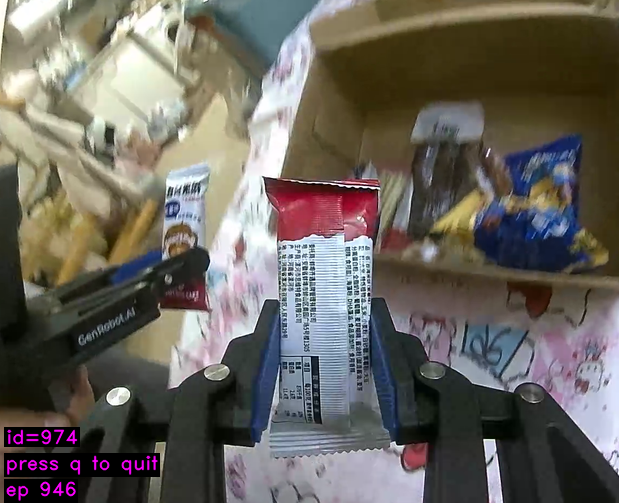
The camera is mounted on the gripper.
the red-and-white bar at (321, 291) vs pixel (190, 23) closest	The red-and-white bar at (321, 291)
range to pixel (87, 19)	186.6 cm
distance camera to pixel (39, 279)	167.5 cm
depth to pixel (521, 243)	16.9 cm
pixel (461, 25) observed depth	18.9 cm
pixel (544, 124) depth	22.6 cm
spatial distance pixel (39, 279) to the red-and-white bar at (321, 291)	238.6 cm
